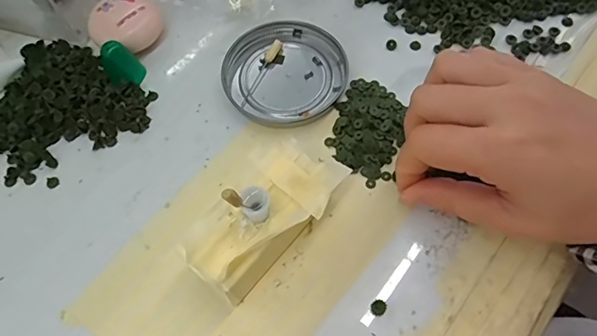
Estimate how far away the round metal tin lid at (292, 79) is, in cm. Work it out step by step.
Opposite edges: (220, 73), (348, 73)
Actual size ≈ 8.3 cm
Size in pixels = 348 - 220 = 128 px
Focal length ≈ 460 px
Distance from the camera = focal length * actual size / size in pixels = 460 * 8.3 / 128 = 29.8 cm
